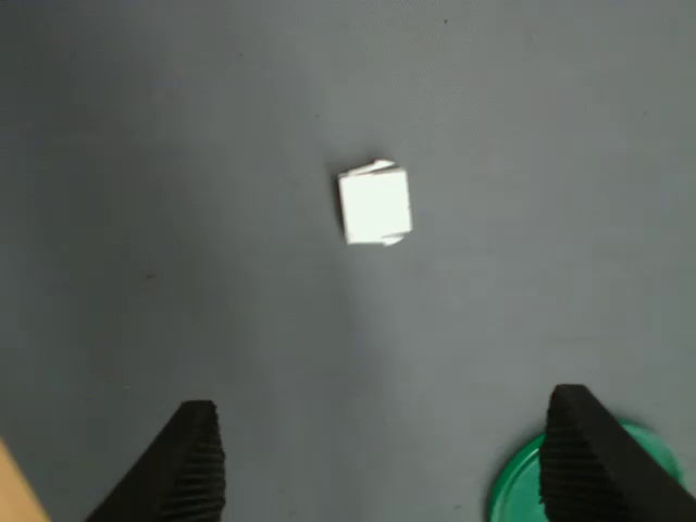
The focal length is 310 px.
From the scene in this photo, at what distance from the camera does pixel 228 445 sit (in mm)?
181

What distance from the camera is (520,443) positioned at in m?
0.196
